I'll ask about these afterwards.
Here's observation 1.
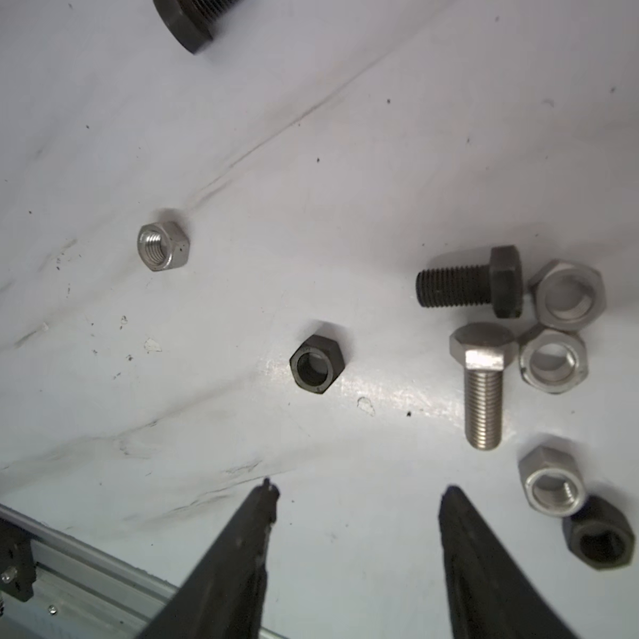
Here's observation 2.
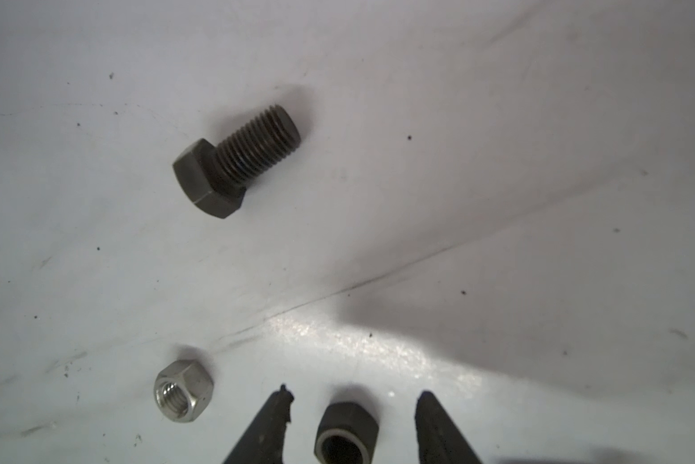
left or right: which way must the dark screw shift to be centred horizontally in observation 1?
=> left
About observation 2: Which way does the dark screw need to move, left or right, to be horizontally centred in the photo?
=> right
